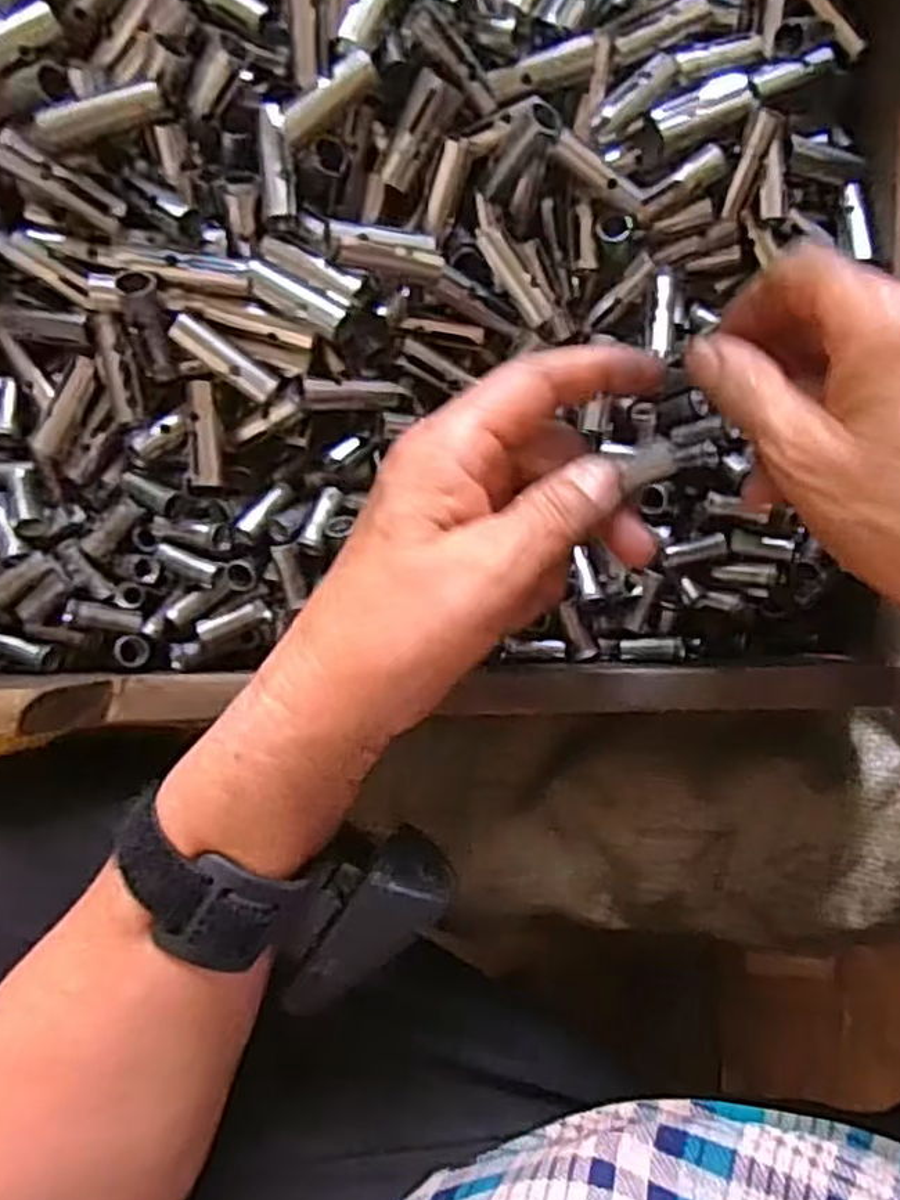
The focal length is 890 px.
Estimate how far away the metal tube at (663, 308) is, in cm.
33.9
